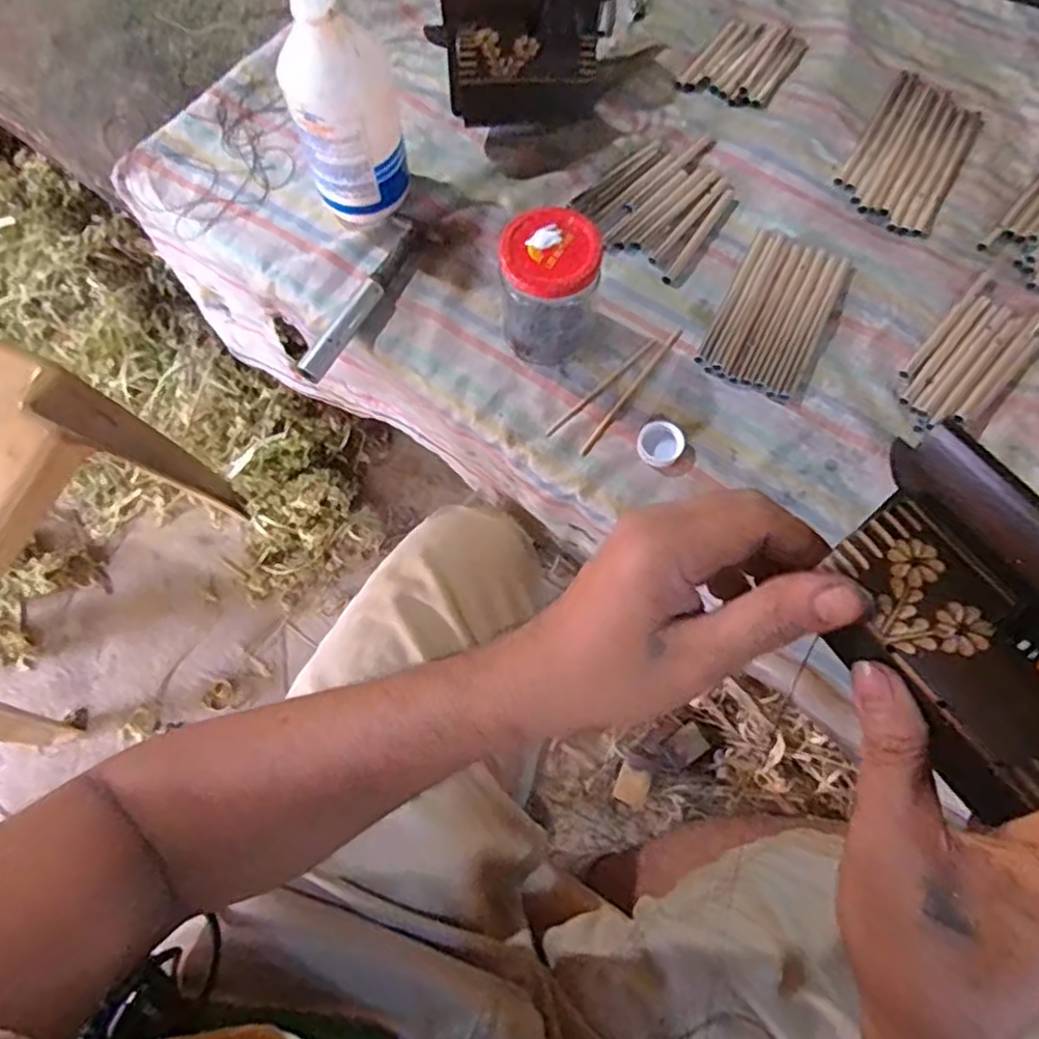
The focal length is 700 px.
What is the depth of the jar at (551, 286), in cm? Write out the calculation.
Edges: (559, 206), (536, 364)
Physical span ≈ 11.0 cm
Span in the image = √((559 - 536)² + (364 - 206)²) = 160 px
Distance = focal length · physical span / span in the image = 700 · 11.0 / 160 = 48.1 cm
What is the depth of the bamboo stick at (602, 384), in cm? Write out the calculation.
Edges: (545, 437), (655, 339)
Physical span ≈ 10.7 cm
Span in the image = √((655 - 545)² + (437 - 339)²) = 147 px
Distance = focal length · physical span / span in the image = 700 · 10.7 / 147 = 51.0 cm
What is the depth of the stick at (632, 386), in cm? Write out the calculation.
Edges: (678, 329), (581, 455)
Physical span ≈ 11.6 cm
Span in the image = √((678 - 581)² + (455 - 329)²) = 159 px
Distance = focal length · physical span / span in the image = 700 · 11.6 / 159 = 51.1 cm
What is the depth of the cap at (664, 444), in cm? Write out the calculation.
Edges: (636, 444), (686, 444)
Physical span ≈ 3.5 cm
Span in the image = 686 - 636 = 50 px
Distance = focal length · physical span / span in the image = 700 · 3.5 / 50 = 49.0 cm
